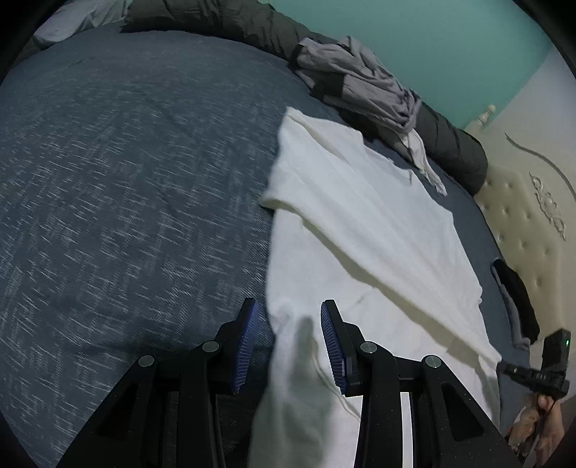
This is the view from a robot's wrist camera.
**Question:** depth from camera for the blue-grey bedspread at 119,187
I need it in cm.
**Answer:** About 12 cm.

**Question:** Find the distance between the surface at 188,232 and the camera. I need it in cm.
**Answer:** About 14 cm.

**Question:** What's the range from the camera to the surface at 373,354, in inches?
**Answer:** About 3 in.

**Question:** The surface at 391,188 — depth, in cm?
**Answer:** About 33 cm.

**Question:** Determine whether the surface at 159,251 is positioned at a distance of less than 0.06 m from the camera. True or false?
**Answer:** False.

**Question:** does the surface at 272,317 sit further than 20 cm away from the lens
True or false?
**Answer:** False.

